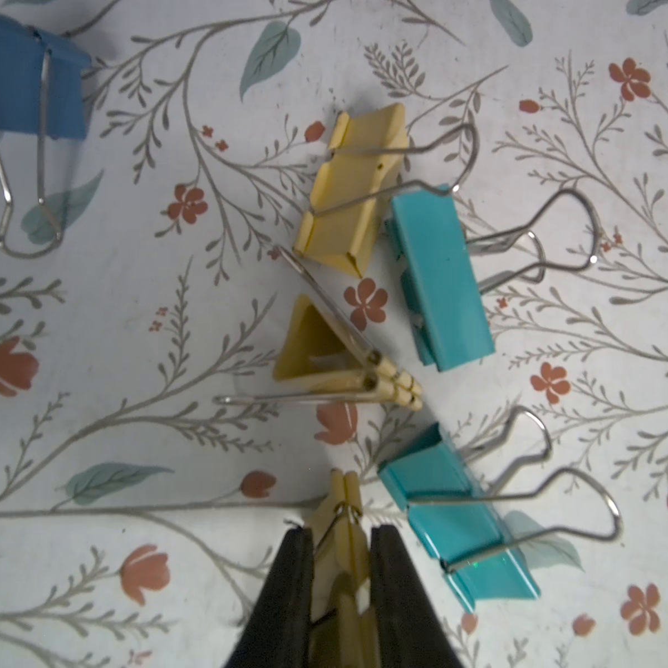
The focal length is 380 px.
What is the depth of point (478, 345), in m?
0.11
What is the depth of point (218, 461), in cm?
12.2
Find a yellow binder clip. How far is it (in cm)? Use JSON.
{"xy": [353, 188], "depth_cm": 12.0}
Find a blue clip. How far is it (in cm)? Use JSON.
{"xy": [442, 288], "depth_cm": 11.1}
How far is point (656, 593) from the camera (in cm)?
13.4
